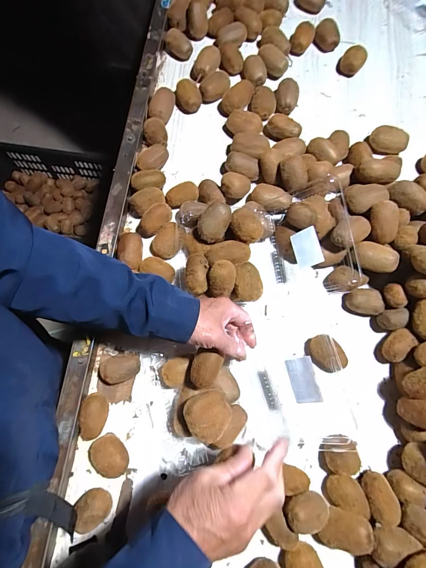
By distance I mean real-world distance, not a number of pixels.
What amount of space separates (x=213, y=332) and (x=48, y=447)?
249mm

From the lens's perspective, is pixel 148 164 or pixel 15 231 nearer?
pixel 15 231

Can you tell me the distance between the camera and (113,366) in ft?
1.459

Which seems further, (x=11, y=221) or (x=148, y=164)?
(x=148, y=164)

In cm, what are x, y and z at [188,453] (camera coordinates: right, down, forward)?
(-3.5, 24.9, 45.1)

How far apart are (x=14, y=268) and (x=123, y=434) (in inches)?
11.21

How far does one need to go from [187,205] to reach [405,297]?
38.3 centimetres

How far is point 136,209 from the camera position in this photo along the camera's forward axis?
52.5 cm

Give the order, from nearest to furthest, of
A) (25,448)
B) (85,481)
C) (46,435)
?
(25,448) → (46,435) → (85,481)

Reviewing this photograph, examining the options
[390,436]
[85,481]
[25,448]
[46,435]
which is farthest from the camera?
[390,436]

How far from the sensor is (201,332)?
376 mm

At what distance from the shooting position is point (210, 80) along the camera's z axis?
2.071 feet

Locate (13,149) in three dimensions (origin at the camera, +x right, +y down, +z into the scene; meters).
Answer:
(-0.804, -0.540, 1.237)

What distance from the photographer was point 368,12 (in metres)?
0.831

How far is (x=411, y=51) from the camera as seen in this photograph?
2.694 feet

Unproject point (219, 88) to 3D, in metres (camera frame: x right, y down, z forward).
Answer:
(0.014, -0.397, 0.625)

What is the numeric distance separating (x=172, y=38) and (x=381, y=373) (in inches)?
31.26

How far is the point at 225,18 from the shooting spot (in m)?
0.753

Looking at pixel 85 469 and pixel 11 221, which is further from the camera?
pixel 85 469

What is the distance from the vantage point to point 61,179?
1.303 m

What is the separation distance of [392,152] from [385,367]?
0.445 metres

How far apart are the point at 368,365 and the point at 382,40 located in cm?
87.2

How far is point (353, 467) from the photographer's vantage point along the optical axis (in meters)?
0.439
